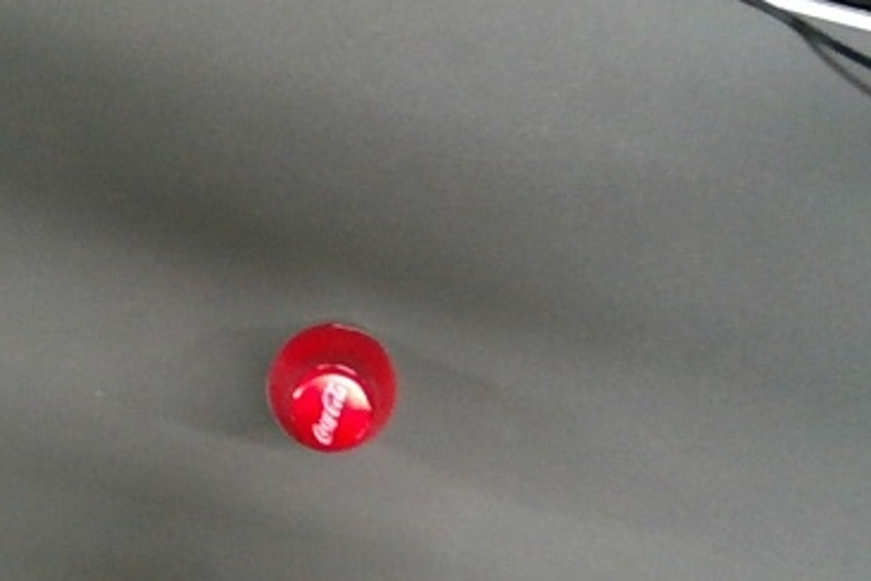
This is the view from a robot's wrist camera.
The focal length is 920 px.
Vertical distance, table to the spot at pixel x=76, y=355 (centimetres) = 0.0
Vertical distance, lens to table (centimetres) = 47.3
